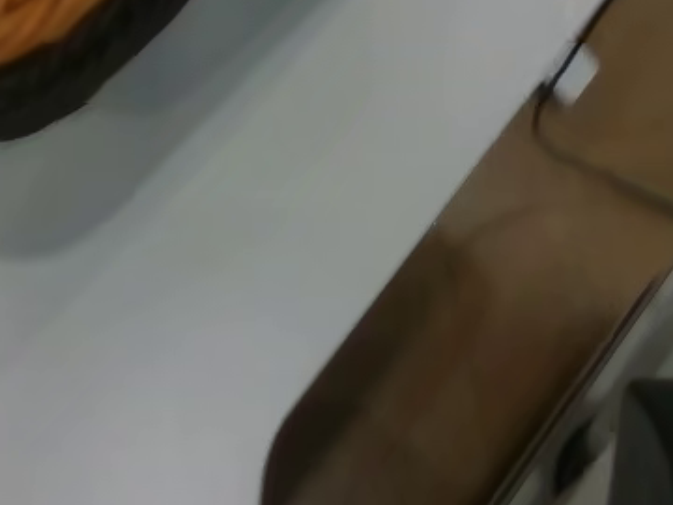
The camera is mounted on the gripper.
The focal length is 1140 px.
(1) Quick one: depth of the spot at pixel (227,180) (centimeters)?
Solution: 37.8 cm
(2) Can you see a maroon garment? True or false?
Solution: false
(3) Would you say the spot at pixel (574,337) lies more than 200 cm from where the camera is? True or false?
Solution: false
